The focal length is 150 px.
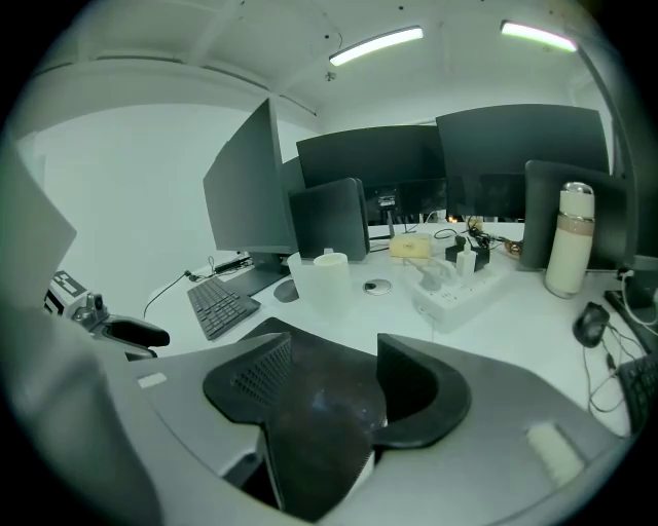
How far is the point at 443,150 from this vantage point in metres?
0.398

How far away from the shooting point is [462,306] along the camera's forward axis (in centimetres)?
19.1

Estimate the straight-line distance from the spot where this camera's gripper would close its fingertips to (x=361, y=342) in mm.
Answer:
131

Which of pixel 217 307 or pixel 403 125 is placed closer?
pixel 217 307

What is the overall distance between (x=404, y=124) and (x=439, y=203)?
0.347 meters

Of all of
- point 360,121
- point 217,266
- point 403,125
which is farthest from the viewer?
point 360,121

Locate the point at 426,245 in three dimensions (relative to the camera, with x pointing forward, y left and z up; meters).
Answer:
(0.399, -0.272, 0.044)

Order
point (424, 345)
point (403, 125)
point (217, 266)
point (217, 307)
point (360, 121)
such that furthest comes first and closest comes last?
point (360, 121) → point (217, 266) → point (403, 125) → point (217, 307) → point (424, 345)

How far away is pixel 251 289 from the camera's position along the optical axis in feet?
1.364

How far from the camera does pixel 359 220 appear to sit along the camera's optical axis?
1.326 ft

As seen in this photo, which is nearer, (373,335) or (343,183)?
(373,335)

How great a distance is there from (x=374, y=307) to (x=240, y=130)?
0.500m

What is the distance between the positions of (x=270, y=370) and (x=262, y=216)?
1.001 ft

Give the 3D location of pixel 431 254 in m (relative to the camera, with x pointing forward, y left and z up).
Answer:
(0.406, -0.294, 0.018)

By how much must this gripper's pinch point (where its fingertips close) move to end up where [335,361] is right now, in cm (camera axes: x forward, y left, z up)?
(7.5, -1.3, -7.9)

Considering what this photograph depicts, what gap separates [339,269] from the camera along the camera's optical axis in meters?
0.245

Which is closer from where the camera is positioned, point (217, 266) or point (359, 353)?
point (359, 353)

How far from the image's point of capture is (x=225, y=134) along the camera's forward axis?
53.98 inches

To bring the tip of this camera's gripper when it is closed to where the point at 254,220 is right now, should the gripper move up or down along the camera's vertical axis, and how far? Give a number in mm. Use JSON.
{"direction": "up", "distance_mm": 147}

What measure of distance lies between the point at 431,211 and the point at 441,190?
9.7cm

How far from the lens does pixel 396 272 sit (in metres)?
0.381

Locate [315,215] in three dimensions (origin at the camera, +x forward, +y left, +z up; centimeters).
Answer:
(46.8, 4.9, 14.0)

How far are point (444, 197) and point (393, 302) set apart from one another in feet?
1.827

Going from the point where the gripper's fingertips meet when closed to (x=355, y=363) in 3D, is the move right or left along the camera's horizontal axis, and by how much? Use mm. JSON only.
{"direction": "right", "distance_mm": 38}

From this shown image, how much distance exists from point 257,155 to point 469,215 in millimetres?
633

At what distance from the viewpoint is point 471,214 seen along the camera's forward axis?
399mm

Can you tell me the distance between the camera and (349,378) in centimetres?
15.5
